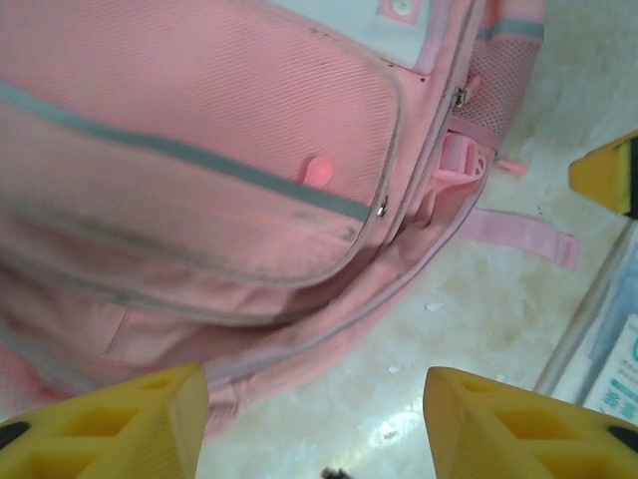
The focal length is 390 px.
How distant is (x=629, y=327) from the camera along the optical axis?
0.299 metres

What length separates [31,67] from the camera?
0.191 meters

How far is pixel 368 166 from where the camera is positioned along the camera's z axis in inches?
8.67

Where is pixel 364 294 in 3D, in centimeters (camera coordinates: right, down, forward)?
(2.8, 2.8, 21.3)

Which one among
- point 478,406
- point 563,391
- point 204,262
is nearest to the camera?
point 478,406

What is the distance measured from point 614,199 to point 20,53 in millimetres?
295

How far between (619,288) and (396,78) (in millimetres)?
246

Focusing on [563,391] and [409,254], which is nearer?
[409,254]

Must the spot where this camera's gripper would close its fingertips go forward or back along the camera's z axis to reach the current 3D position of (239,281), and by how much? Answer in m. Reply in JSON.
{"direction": "forward", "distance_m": 0.104}

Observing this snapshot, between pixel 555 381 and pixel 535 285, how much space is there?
71 millimetres

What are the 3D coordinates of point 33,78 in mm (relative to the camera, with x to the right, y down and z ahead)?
(-137, -81, 190)

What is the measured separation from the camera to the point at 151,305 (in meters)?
0.193

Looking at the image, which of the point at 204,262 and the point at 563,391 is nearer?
the point at 204,262

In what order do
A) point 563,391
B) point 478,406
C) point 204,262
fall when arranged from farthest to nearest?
point 563,391
point 204,262
point 478,406

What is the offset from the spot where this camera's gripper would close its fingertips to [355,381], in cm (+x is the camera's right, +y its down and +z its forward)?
(2.8, 5.9, 17.0)

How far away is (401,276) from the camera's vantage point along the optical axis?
0.728ft

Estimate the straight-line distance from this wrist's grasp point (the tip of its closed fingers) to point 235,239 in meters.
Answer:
0.116

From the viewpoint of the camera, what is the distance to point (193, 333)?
0.670 ft

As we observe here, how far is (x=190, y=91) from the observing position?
0.202 metres

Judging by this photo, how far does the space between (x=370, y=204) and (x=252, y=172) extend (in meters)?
0.067

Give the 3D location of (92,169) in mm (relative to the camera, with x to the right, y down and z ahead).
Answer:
(-107, -36, 189)

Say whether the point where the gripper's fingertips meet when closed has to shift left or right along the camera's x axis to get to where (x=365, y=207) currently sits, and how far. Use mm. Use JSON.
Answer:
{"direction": "right", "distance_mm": 28}

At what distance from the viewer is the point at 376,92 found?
22.2 cm

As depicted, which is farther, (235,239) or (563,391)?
(563,391)

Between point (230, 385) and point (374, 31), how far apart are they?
214 millimetres

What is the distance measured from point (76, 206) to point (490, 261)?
27.0 centimetres

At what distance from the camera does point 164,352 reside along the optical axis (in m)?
0.199
